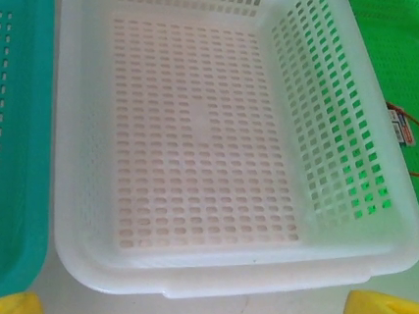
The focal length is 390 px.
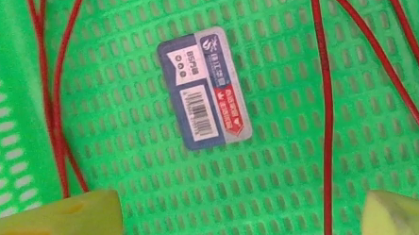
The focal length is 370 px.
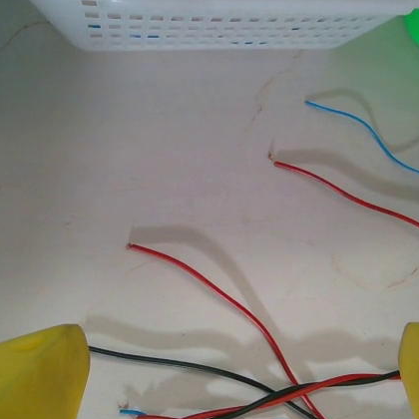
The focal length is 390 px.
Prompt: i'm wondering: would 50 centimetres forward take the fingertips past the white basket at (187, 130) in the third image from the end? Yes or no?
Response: Yes.

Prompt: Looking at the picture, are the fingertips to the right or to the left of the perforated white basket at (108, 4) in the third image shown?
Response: Right.

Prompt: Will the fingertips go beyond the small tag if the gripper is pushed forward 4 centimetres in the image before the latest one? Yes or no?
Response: No.

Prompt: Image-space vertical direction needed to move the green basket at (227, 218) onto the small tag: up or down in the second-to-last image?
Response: Up.

